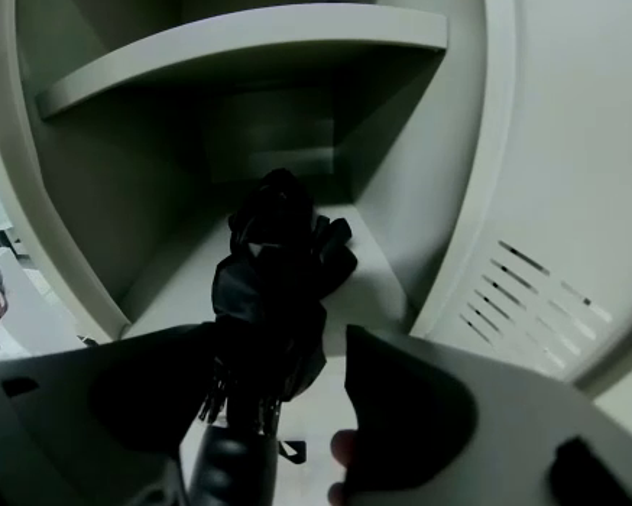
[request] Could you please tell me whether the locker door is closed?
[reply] No, the locker door is open.
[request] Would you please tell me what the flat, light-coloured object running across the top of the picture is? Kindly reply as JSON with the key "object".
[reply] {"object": "shelf"}
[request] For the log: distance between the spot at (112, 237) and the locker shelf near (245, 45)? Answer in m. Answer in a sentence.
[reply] The distance of the spot at (112, 237) from the locker shelf near (245, 45) is about 0.217 meters.
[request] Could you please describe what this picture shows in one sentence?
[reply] A gripper is holding a dark, folded umbrella-like object in front of an open, light-coloured locker with a shelf inside and a vented door on the right.
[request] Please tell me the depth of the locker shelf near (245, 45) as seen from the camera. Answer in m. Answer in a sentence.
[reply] Along the camera's viewing axis, the locker shelf near (245, 45) is 0.078 meters out.
